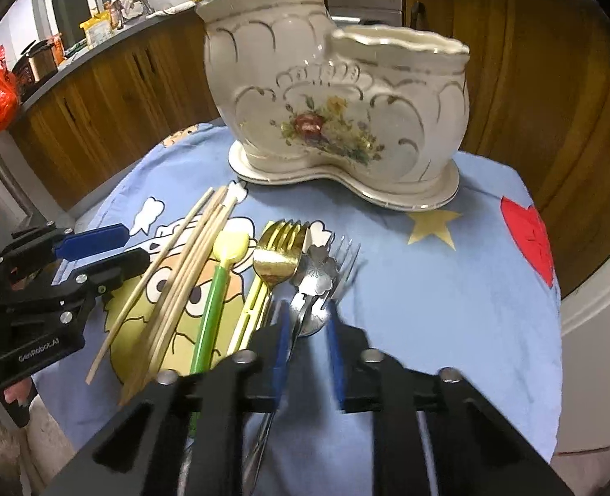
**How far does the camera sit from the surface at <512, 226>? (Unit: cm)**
Approximately 15.2 cm.

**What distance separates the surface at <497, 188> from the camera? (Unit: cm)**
Approximately 17.5 cm.

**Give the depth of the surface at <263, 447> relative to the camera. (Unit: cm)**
Approximately 9.6 cm.

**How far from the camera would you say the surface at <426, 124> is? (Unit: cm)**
Approximately 10.4 cm.

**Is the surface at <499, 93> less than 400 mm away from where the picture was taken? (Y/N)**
Y.

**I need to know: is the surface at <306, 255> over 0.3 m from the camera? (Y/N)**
N.

